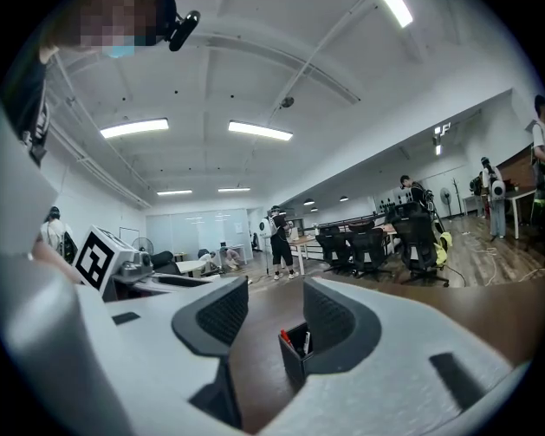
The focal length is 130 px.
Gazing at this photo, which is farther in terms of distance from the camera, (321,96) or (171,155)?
(171,155)

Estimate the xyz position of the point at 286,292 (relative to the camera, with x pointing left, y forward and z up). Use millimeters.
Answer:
(-77, 679, -420)

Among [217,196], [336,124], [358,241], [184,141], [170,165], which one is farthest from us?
[217,196]

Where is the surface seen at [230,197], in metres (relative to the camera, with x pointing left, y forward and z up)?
(1.953, 5.793, 0.951)

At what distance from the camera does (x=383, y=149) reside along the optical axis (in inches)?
69.99

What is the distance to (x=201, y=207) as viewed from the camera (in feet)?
17.357

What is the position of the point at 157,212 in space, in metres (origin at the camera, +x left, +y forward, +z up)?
(4.925, 4.533, 0.183)

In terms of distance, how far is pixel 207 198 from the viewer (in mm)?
5448

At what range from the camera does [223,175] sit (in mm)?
5251

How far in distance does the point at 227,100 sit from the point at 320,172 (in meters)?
2.840

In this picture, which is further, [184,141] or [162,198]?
[162,198]

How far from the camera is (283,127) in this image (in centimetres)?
293.6

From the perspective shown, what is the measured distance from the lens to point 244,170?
204.05 inches

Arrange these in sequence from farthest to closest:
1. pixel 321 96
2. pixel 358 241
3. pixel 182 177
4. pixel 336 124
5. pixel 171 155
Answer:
pixel 182 177 → pixel 171 155 → pixel 336 124 → pixel 321 96 → pixel 358 241

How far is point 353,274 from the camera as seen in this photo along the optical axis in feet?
6.894

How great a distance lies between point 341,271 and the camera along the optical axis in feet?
7.608

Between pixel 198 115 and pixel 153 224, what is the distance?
15.573 ft

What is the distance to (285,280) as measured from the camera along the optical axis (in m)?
2.657

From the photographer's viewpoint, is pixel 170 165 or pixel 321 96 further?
pixel 170 165

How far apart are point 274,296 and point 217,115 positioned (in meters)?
3.476

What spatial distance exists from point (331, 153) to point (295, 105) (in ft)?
4.723

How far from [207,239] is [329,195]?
5694 millimetres

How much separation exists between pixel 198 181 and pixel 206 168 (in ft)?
3.644
